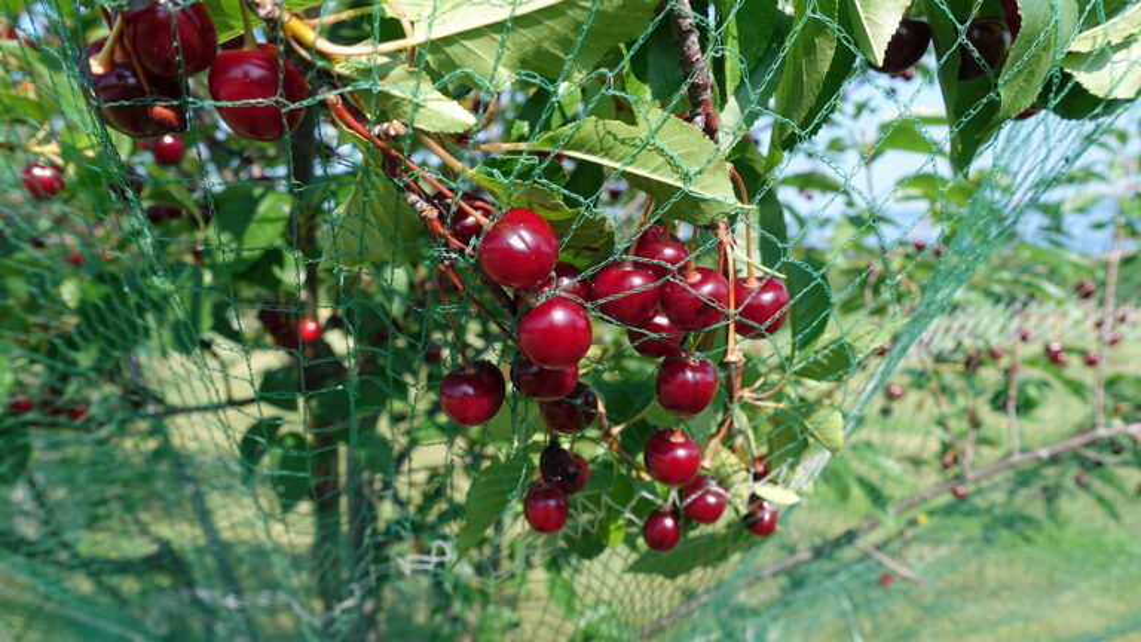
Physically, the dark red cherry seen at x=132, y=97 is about 2.3 cm in length.
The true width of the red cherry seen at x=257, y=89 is 1.9 cm.
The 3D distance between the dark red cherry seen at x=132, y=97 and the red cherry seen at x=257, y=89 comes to 2.9 cm.
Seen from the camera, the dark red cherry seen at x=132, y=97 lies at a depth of 18.0 cm.
